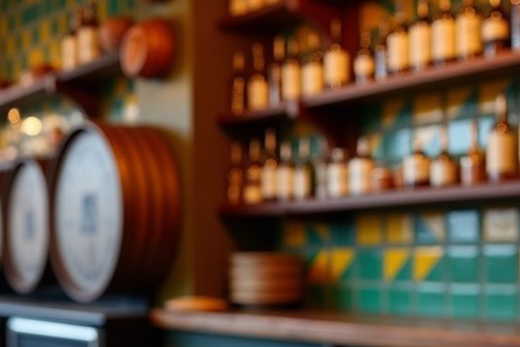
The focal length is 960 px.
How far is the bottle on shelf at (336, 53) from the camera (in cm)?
334.6
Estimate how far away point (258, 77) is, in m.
3.752
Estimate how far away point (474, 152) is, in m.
2.893
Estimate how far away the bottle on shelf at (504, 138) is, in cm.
280.7
